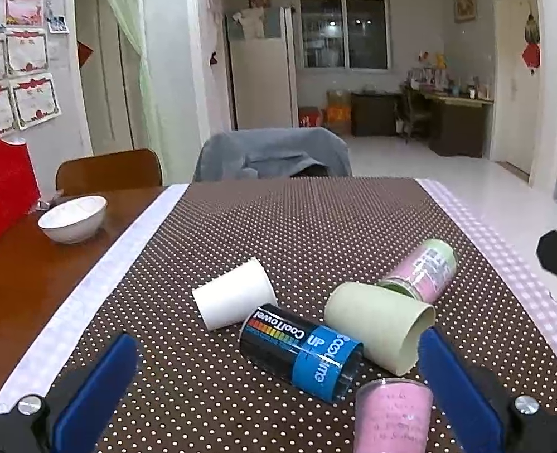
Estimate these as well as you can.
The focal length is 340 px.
Relative to point (x=71, y=327), how far back does point (x=275, y=136) sit in mm?
733 millimeters.
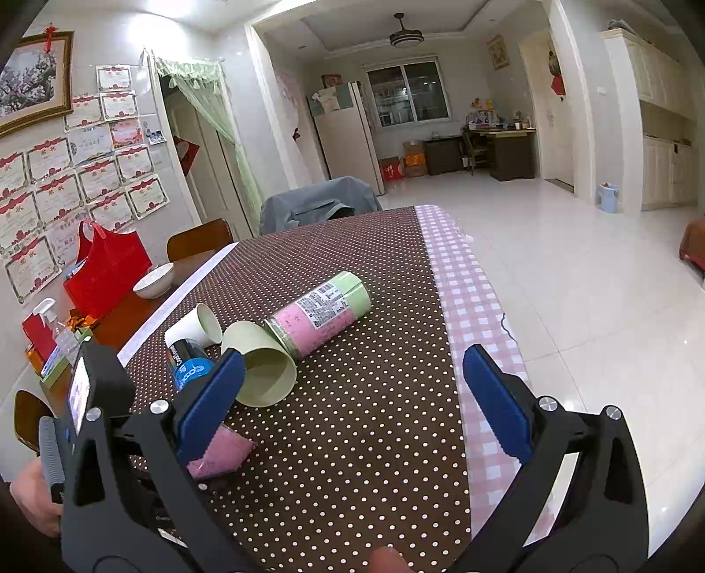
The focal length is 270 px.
Relative to point (x=333, y=505), how far back does point (x=532, y=245) sit in mm?
1573 millimeters.
